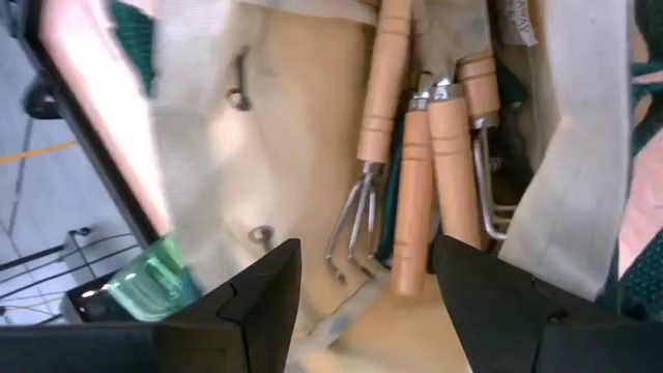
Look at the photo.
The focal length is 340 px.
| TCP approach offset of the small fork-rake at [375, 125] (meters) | 0.08 |
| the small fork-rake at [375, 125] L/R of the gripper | right |
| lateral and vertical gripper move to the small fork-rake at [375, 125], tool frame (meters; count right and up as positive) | [0.01, 0.03] |
